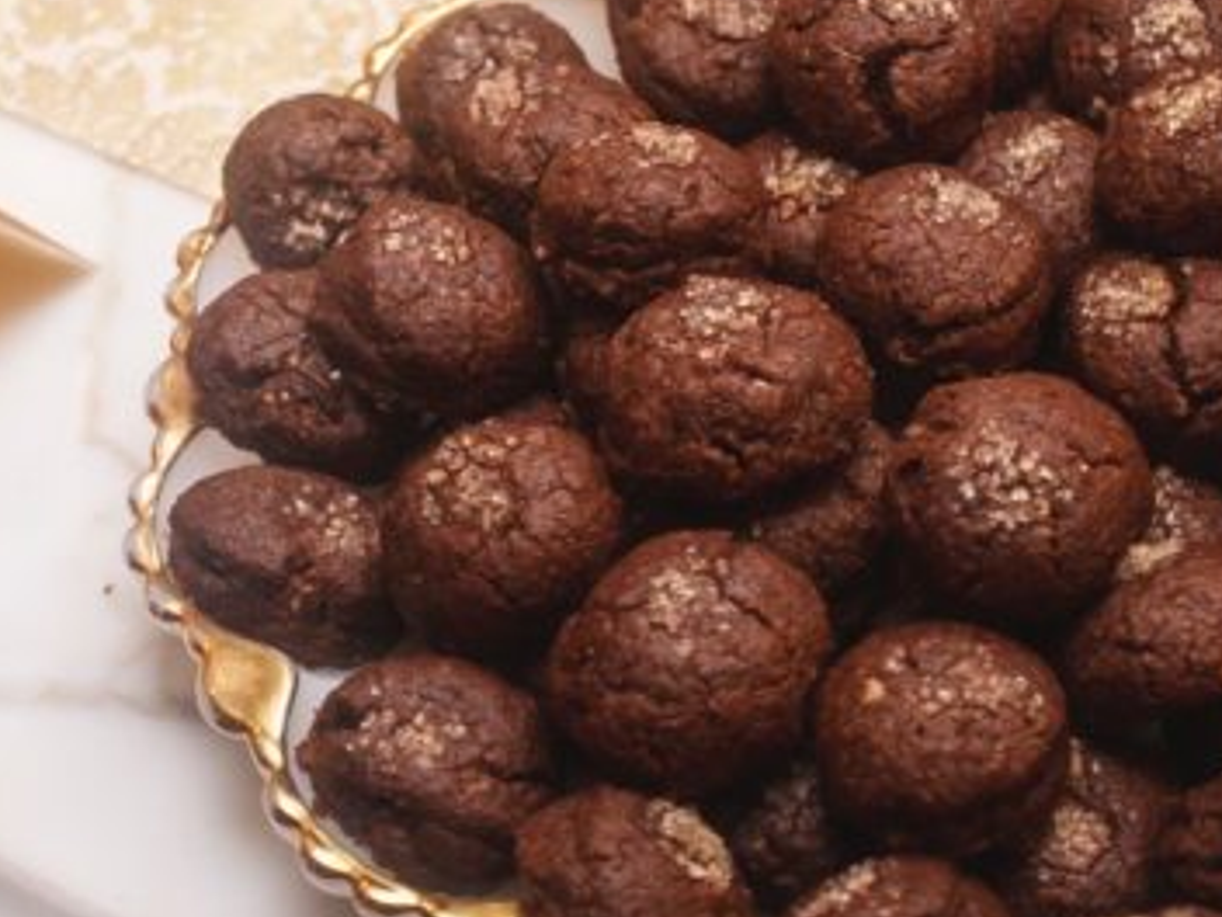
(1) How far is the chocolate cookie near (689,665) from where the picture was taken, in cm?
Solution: approximately 73.0 cm
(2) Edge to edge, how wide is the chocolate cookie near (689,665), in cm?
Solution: approximately 5.1 cm
